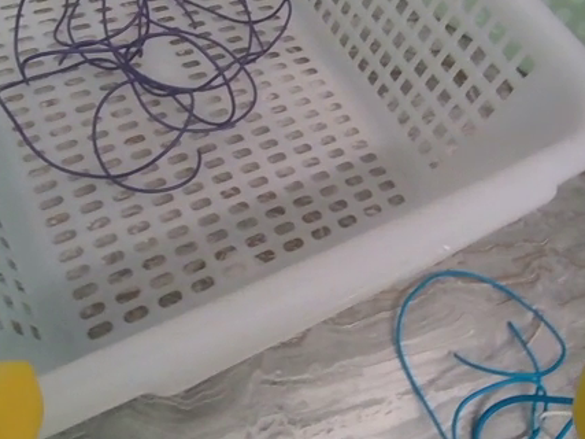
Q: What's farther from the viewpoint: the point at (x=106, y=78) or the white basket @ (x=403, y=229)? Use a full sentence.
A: Comparing the point at (x=106, y=78) with the white basket @ (x=403, y=229), the object at greater depth is the point at (x=106, y=78).
